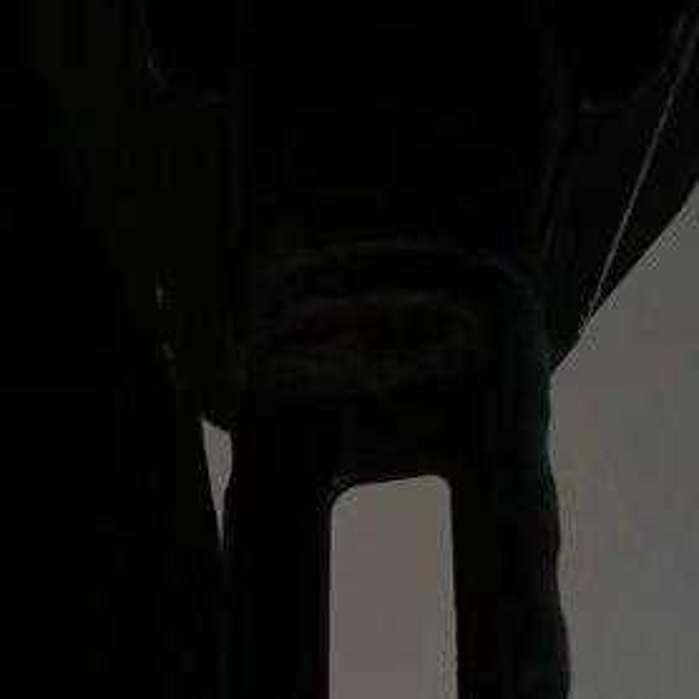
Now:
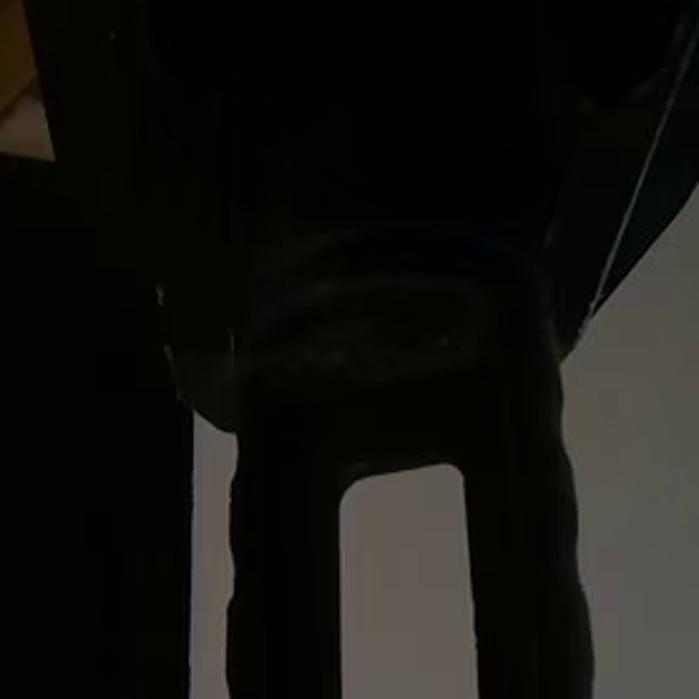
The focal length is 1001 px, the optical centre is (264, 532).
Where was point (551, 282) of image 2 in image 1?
on the gripper
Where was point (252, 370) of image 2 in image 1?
on the gripper
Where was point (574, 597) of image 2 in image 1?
on the gripper
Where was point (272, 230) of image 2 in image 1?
on the gripper
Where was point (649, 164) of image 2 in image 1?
on the gripper
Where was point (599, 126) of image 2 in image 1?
on the gripper
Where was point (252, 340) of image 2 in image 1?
on the gripper
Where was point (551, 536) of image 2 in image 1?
on the gripper
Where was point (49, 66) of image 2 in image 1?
on the gripper
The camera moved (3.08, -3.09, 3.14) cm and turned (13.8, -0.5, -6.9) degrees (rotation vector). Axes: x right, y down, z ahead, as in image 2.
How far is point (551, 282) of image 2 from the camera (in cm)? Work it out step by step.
In image 1: it moves with the camera, so can't triangulate
Depth ≈ 7.1 cm
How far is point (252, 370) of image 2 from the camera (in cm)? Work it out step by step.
In image 1: it moves with the camera, so can't triangulate
Depth ≈ 7.0 cm
